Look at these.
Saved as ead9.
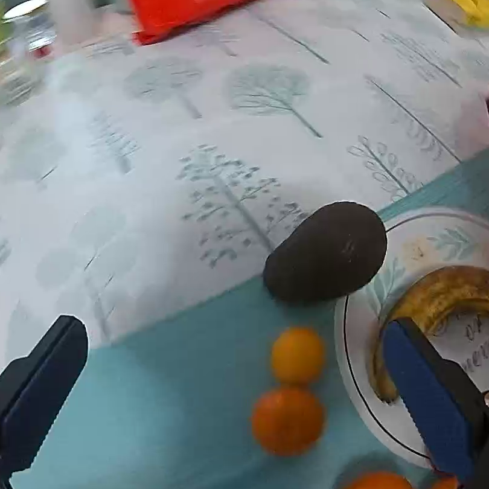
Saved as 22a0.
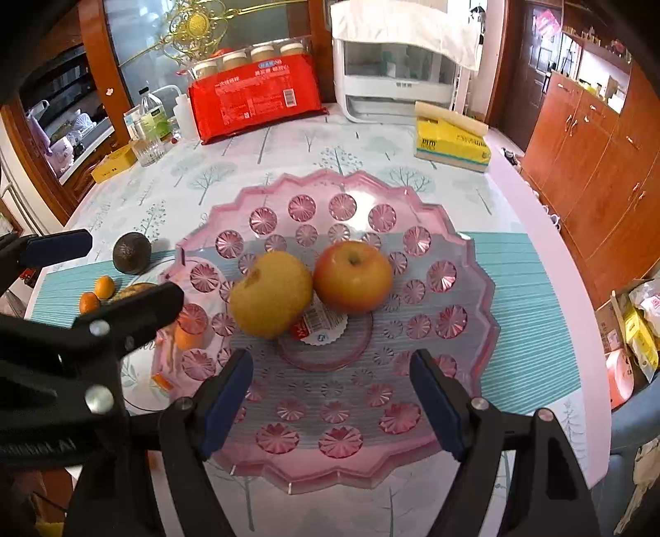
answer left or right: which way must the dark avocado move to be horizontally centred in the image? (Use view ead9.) left
